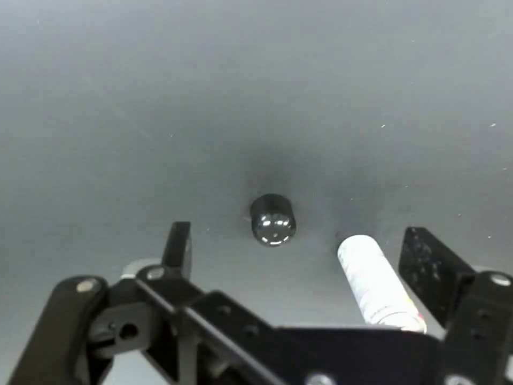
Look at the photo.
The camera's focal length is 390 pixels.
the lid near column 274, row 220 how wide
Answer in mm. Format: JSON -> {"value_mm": 52}
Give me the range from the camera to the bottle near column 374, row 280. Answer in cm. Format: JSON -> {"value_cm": 42.0}
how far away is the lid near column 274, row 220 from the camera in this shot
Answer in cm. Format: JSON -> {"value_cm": 44.8}
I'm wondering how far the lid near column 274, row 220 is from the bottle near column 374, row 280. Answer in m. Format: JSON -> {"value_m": 0.124}
